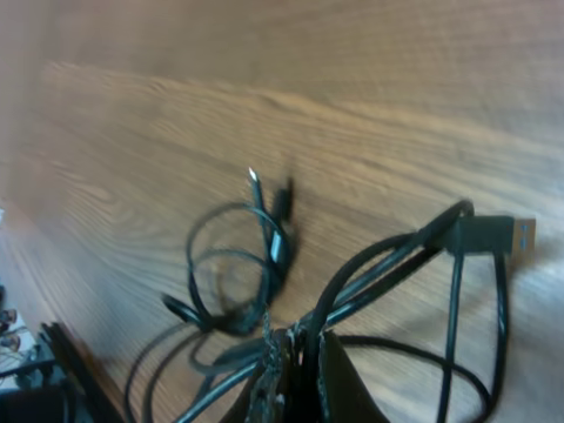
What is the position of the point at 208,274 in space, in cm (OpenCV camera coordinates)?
(-6.6, 5.8, 35.8)

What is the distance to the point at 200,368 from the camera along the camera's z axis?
34.6cm

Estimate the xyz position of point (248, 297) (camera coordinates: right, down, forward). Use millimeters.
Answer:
(-27, 71, 320)

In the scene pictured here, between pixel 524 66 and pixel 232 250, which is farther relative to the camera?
pixel 232 250

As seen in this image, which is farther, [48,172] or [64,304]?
[48,172]

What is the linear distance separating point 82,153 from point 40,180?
16.9 centimetres

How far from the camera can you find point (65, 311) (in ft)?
1.82

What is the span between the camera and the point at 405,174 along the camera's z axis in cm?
24.0

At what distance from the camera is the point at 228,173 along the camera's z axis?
360mm

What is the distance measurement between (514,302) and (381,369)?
0.294 ft

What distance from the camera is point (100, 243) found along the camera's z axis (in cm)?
51.2

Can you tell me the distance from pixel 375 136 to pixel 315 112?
0.06 metres

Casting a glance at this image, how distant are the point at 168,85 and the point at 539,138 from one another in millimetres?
395

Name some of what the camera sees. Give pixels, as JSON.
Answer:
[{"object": "cables", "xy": [457, 240]}]

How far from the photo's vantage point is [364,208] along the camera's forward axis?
10.13 inches

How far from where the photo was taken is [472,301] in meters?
0.20

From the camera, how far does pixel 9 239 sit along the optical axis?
0.77 m

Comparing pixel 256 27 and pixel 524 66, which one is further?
pixel 256 27
